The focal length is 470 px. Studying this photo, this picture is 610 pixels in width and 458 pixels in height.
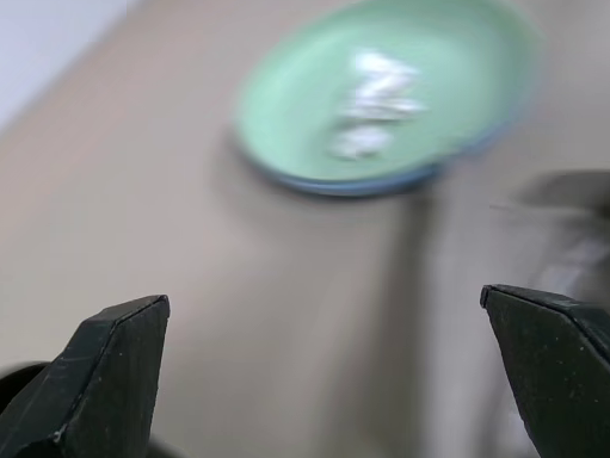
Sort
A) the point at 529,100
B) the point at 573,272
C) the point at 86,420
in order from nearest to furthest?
the point at 86,420
the point at 573,272
the point at 529,100

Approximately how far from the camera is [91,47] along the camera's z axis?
1.883ft

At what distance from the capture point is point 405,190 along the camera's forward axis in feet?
0.886

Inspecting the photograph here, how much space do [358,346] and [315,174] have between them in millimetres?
109

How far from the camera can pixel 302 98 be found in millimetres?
337

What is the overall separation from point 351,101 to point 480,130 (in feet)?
0.273

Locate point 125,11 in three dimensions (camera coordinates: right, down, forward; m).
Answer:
(-0.235, -0.286, 0.614)

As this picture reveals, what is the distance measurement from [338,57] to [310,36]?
1.40 inches

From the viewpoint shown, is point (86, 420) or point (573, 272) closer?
point (86, 420)

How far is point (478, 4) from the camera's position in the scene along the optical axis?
326mm

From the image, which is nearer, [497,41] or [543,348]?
[543,348]

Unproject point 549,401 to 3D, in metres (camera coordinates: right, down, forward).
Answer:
(0.042, 0.030, 0.081)

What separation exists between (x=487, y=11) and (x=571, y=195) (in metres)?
0.161

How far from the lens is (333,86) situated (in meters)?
0.338

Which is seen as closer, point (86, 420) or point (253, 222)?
point (86, 420)

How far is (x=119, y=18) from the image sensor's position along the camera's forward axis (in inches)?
23.77

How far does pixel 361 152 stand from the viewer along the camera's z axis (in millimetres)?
283

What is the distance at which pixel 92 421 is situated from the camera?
0.201ft

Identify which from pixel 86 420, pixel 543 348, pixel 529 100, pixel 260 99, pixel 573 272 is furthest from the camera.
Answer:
pixel 260 99

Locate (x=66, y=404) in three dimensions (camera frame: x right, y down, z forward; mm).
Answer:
(-31, 23, 59)

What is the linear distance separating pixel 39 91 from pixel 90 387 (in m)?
0.604

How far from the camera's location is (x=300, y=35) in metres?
0.378

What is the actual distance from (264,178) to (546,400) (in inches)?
9.99
